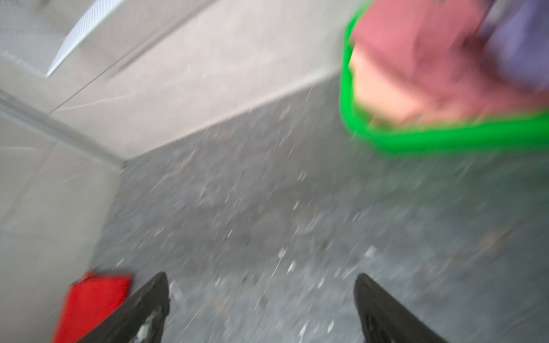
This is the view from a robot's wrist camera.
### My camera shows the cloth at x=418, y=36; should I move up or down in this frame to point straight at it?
Up

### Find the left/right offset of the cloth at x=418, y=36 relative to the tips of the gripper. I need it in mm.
188 millimeters to the right

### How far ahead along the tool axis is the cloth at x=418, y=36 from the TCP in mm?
Approximately 207 millimeters

